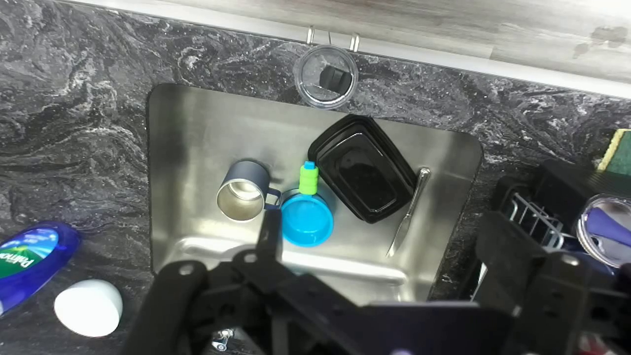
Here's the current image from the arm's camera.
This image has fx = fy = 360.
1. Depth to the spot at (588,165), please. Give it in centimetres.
56.5 cm
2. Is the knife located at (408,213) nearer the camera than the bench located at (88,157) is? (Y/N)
N
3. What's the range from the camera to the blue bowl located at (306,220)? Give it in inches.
30.6 in
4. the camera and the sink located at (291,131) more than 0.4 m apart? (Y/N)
Y
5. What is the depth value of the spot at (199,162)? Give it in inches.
29.3 in
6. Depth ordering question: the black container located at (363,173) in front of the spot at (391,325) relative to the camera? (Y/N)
N
